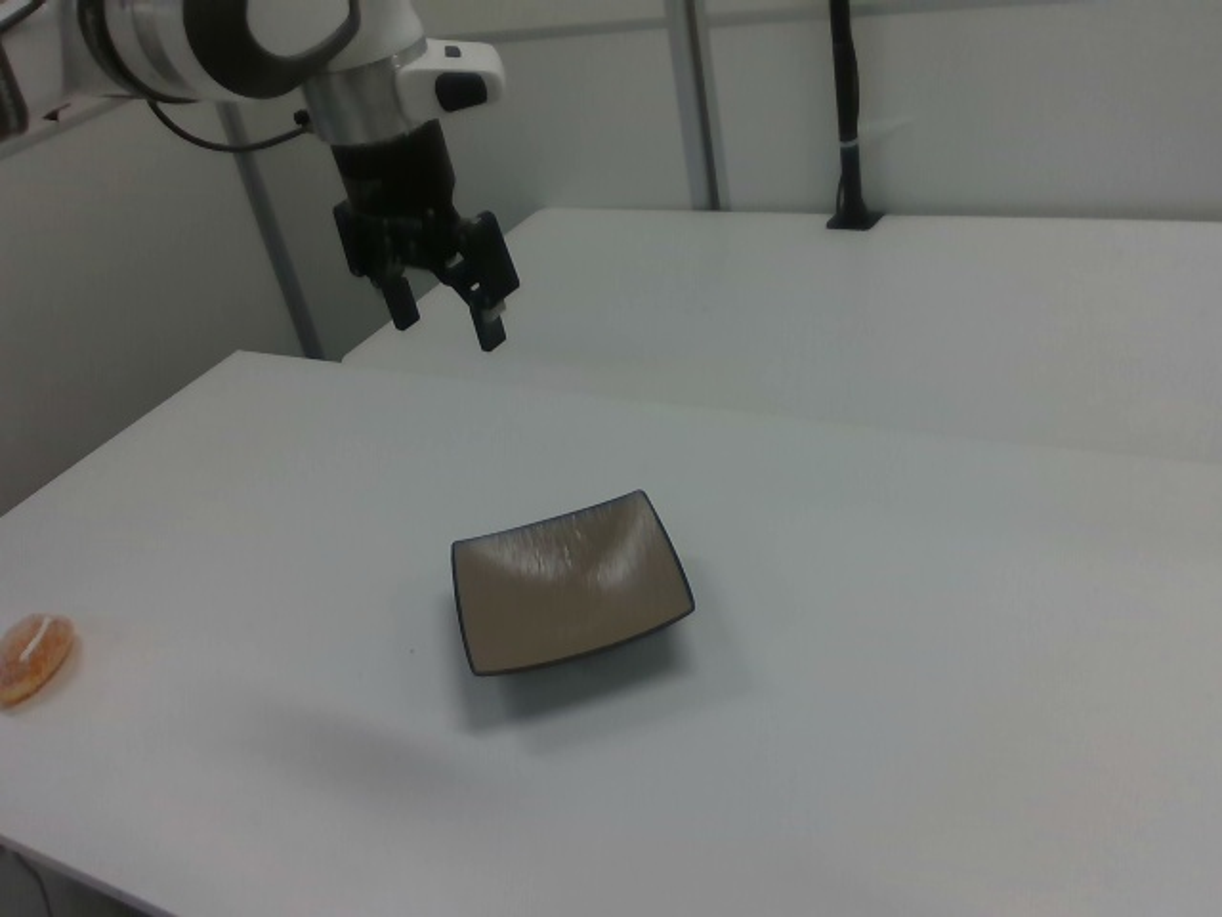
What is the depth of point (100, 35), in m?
0.660
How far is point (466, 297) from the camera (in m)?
0.815
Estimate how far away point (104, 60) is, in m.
0.672
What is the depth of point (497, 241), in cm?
79.2
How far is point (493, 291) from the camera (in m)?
0.796
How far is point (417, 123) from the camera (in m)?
0.763
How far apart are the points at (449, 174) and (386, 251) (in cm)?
7.6
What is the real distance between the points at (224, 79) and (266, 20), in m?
0.040
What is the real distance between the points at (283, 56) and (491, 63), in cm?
15.0
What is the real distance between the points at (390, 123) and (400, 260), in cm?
12.4
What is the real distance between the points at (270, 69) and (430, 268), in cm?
19.9
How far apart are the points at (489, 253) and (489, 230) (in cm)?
1.5
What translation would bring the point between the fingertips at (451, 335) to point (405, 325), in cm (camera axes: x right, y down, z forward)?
-3.8, -1.0, 2.0
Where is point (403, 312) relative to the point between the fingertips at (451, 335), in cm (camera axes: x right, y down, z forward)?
-3.9, -1.9, 1.5
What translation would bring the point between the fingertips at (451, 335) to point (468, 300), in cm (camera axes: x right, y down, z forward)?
2.0, -1.8, -6.0
